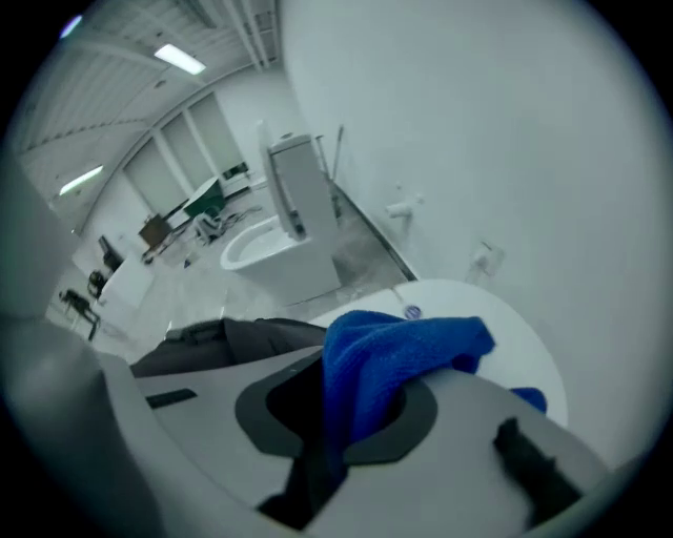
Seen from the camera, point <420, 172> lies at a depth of 16.8 inches.
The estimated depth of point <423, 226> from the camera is 20.7 inches.
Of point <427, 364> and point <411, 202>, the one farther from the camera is point <411, 202>.
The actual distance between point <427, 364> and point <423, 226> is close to 22.4 inches.
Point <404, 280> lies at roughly 34.0 inches from the camera.
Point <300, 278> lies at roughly 28.9 inches from the camera.
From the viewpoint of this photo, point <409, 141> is 15.6 inches away.
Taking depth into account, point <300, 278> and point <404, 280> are 22.4 inches apart.
